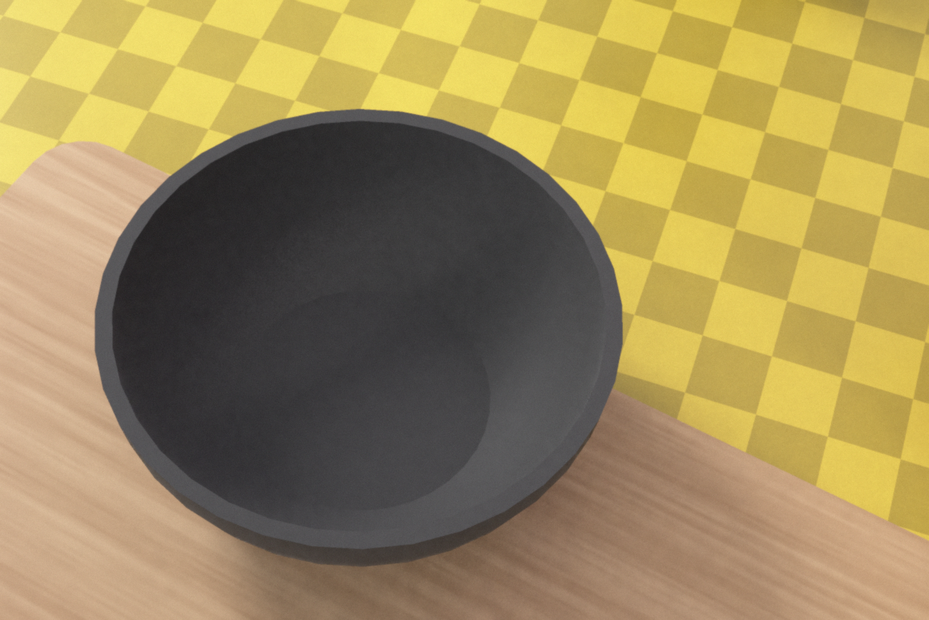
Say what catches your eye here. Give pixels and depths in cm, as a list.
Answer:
- bowl (358, 335): 30.4 cm

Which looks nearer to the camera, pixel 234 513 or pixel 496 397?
pixel 234 513

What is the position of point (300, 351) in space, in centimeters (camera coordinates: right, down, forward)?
(-3.2, 0.8, 30.2)

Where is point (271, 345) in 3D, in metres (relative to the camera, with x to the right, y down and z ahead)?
(-0.037, 0.007, 0.302)

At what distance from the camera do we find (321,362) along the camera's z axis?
30.1 cm

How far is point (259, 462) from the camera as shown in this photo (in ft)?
0.945

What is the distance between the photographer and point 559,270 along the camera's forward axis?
29.3 cm

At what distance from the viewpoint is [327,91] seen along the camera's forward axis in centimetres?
34.5

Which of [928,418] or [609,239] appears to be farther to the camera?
[609,239]

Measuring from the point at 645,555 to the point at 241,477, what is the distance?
2.95 inches

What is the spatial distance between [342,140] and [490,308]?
43mm

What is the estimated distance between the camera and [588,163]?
0.337 metres

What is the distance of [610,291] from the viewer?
0.277 m

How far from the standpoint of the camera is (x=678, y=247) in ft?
1.068

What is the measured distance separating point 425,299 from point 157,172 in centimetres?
6.7

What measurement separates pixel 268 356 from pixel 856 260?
0.124m

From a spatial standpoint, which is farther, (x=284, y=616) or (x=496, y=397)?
(x=496, y=397)

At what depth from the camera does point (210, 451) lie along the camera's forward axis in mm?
283
